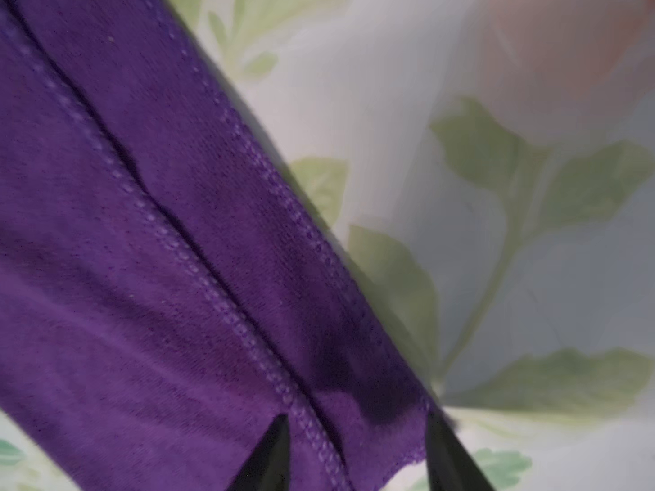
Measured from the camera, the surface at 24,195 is 4 inches away.
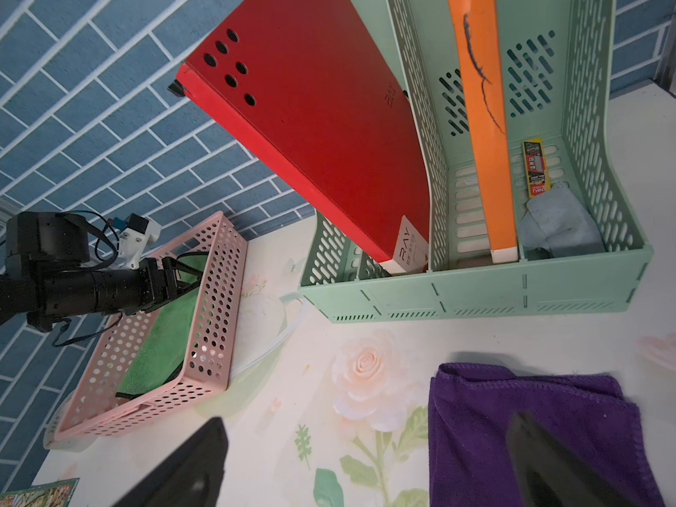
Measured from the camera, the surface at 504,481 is 9 inches away.
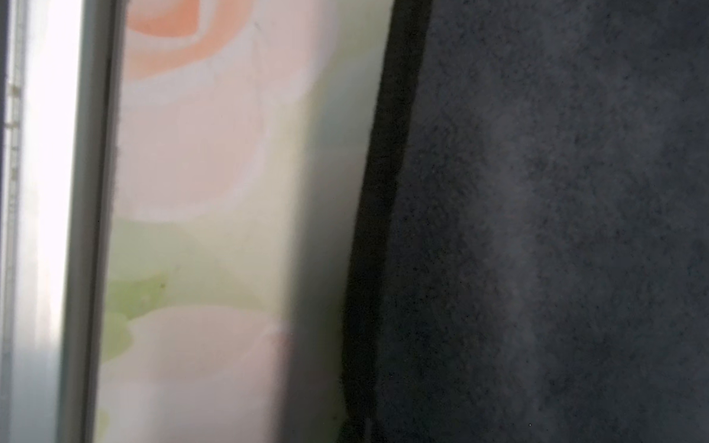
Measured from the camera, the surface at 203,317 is 3 inches away.
